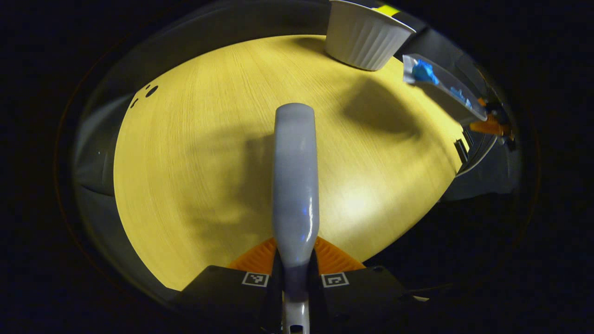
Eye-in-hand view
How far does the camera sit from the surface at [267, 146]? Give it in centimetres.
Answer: 17.9
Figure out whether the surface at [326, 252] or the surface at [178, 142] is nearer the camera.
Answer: surface at [326, 252]
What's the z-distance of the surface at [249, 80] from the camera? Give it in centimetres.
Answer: 19.4
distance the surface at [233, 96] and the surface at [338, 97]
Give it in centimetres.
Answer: 16.6
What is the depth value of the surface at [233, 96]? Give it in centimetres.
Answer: 18.6
